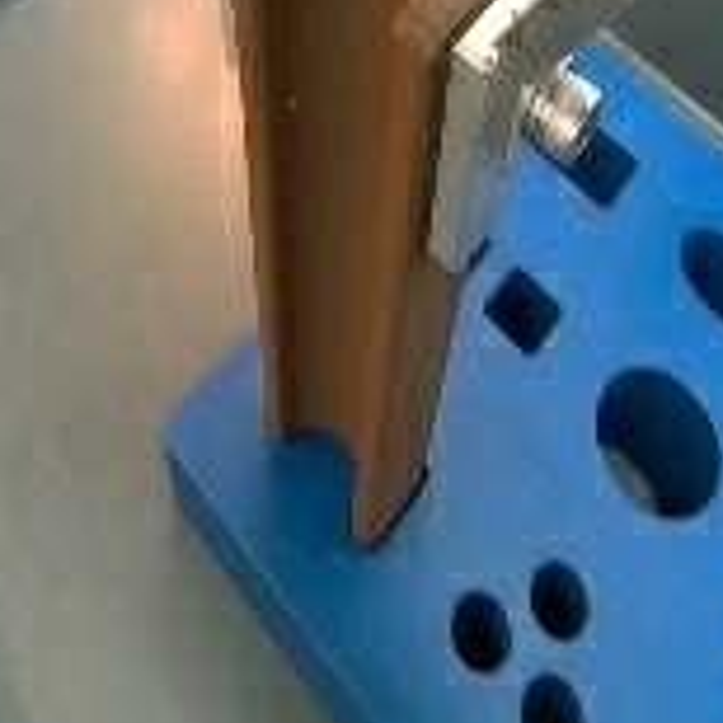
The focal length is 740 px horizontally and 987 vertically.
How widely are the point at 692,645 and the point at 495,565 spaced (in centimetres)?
6.1

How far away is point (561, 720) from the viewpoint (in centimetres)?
23.5

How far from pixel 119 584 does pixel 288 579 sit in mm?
80

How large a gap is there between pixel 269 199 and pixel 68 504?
16.7 centimetres

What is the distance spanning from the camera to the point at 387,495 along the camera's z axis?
0.204m

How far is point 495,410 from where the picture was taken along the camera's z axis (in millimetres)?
255

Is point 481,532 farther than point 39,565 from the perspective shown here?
No

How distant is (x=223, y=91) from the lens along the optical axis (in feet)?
1.190

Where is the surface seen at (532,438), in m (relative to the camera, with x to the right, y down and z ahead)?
(0.057, 0.019, 0.253)

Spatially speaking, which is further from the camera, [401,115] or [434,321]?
[434,321]

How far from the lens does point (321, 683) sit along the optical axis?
0.788ft

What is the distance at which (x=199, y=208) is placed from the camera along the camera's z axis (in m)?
0.335

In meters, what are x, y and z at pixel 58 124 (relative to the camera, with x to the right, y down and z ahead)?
(-0.149, -0.087, 0.345)

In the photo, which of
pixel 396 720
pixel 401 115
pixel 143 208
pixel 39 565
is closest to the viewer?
pixel 401 115

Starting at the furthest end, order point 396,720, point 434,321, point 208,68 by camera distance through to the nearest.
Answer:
point 208,68
point 396,720
point 434,321

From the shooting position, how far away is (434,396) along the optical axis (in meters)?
0.189

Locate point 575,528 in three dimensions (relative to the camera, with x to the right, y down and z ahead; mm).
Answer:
(68, 39, 242)

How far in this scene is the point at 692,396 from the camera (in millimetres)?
266

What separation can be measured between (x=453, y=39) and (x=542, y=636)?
164 mm

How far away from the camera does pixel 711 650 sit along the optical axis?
0.232 m

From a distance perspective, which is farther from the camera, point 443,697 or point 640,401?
point 640,401

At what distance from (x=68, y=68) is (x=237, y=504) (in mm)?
223

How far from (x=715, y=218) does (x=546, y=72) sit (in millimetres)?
225
